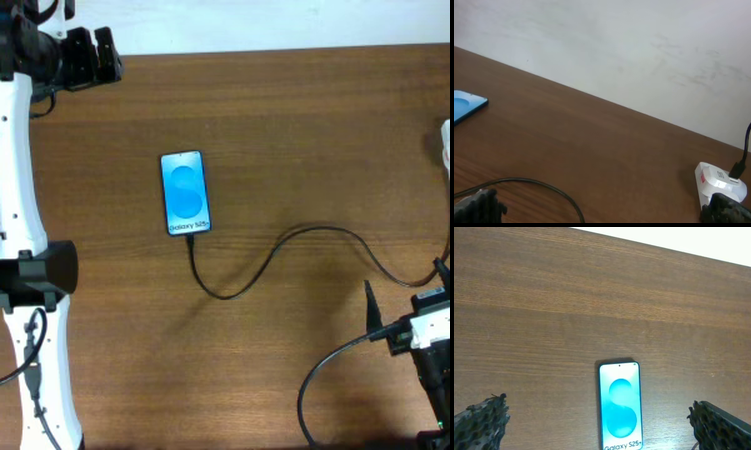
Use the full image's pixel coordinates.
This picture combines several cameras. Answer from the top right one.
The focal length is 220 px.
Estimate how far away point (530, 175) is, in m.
0.32
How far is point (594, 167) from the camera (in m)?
0.38
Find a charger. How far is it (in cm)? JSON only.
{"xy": [546, 186], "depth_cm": 31.1}
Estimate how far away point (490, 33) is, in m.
0.64
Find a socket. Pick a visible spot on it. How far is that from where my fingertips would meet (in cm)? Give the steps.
Where the fingertips would meet: at (604, 202), depth ≈ 9.5 cm
Socket: at (718, 184), depth ≈ 34.0 cm
Forward = object depth - fingertip depth = 34.0 - 9.5 = 24.5 cm
Right of the fingertips ≈ 17.6 cm
Down from the fingertips ≈ 6.4 cm
Distance = √(forward² + right² + down²) = √(24.5² + 17.6² + 6.4²) = 30.8 cm
